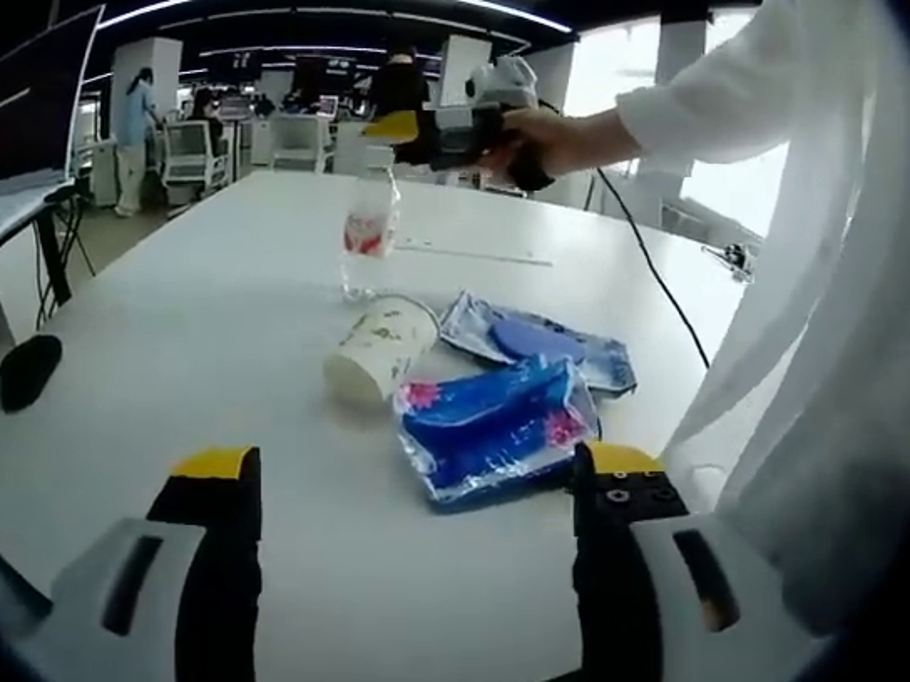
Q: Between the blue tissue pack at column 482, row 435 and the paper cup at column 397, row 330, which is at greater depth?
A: The paper cup is the more distant one.
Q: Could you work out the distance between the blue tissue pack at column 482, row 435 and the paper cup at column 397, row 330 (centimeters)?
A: That's roughly 10.6 centimeters.
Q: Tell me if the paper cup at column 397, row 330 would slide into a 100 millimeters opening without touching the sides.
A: yes
